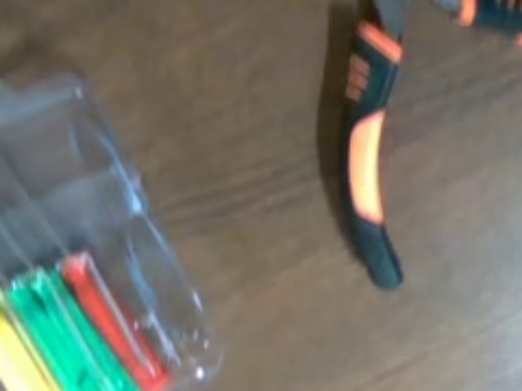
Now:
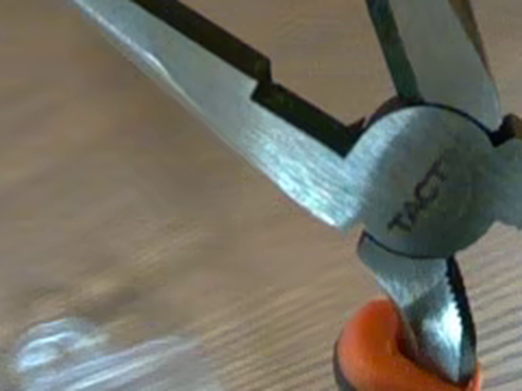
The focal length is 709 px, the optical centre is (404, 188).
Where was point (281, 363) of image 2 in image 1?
[172, 116]
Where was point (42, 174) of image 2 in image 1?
out of view
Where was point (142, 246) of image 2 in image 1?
out of view
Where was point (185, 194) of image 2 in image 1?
out of view
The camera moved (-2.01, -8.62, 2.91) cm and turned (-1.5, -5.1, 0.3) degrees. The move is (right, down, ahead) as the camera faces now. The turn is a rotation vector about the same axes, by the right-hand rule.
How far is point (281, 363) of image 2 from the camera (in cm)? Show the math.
Same point in image 1: (172, 116)
Lens distortion: small
With the camera's turn undone = (172, 116) rotated by (1.5, 5.1, -0.3) degrees = (239, 100)
Shift in y = 100 - 363 = -263 px
Pixels from centre = 100 - 188 = -88 px
Depth = (focal length * move down - pixels from centre * move ahead) / shift = (709 * (-8.62) - (-88) * 2.91) / (-263) = (-6111.58 - (-256.08)) / (-263) = -5855.5 / (-263) = 22.3 cm
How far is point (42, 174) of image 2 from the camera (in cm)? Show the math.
Same point in image 1: out of view, so can't triangulate
Estimated depth: about 20.6 cm
